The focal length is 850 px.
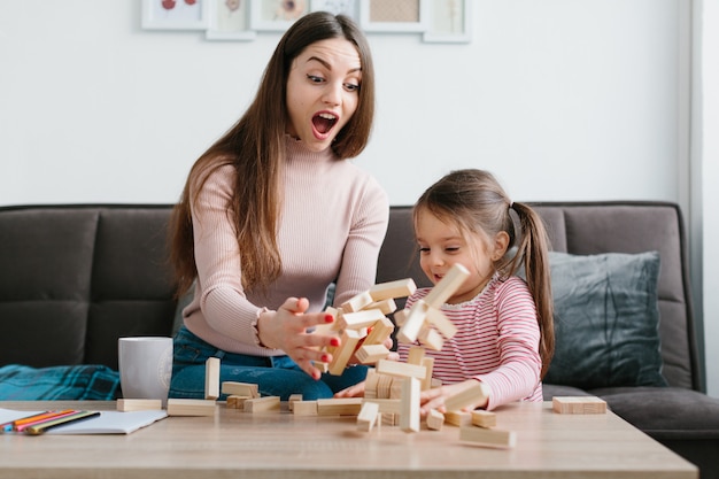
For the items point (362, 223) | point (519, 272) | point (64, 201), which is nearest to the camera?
point (362, 223)

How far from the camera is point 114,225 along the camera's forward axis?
283 centimetres

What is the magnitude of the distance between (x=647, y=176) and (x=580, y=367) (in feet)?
3.05

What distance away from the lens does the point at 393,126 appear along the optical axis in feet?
10.3

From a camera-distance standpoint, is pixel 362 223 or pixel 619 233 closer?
pixel 362 223

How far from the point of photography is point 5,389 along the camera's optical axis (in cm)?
220

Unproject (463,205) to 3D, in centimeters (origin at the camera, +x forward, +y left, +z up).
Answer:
(176, -21, 7)

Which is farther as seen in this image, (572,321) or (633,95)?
(633,95)

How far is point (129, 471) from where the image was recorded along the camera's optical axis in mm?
944

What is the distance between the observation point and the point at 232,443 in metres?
1.08

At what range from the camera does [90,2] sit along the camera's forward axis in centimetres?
312

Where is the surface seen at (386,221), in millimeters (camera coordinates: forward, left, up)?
(2150, -68, 46)

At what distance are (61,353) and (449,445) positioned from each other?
1929mm

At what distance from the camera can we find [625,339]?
8.41 feet

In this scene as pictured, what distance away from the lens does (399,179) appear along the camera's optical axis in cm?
313

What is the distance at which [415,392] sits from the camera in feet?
3.79

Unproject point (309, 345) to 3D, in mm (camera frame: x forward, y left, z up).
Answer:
(1366, 80, -169)

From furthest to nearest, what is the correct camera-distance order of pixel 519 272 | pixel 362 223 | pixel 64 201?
pixel 64 201, pixel 519 272, pixel 362 223

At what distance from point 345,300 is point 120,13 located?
171 cm

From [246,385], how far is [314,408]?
17cm

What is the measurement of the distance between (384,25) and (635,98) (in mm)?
957

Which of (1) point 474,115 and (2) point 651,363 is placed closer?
(2) point 651,363

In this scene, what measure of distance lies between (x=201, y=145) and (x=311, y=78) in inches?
50.8
